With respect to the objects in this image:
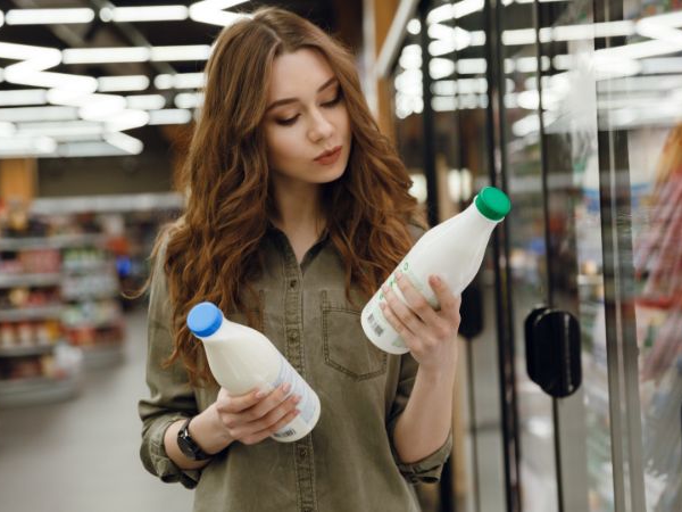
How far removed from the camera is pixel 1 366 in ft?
28.2

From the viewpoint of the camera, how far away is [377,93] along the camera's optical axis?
20.3 feet

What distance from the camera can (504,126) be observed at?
2.15 m

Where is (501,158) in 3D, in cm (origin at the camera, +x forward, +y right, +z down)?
(215, 44, -26)

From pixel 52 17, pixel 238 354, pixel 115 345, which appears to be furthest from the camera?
pixel 115 345

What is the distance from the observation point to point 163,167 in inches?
924

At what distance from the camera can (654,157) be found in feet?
4.34

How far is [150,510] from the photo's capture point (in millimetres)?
4612

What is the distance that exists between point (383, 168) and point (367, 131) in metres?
0.08

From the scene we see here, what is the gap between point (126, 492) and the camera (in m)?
4.98

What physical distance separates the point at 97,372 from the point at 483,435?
7394mm

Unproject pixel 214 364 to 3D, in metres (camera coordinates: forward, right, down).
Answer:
(1.09, -0.18, 0.15)

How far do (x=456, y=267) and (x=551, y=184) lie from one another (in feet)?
3.00

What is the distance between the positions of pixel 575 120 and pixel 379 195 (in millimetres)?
548

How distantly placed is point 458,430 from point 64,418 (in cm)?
470

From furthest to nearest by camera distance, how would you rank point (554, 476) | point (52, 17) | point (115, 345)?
point (115, 345), point (52, 17), point (554, 476)

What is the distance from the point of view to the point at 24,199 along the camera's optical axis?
19650mm

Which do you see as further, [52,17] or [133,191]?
[133,191]

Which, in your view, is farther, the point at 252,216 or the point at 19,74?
the point at 19,74

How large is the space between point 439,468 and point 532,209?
138cm

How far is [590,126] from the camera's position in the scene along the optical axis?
5.17 ft

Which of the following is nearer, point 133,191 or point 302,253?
point 302,253

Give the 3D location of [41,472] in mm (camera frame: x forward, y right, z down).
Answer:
(5628, -2152, 1556)
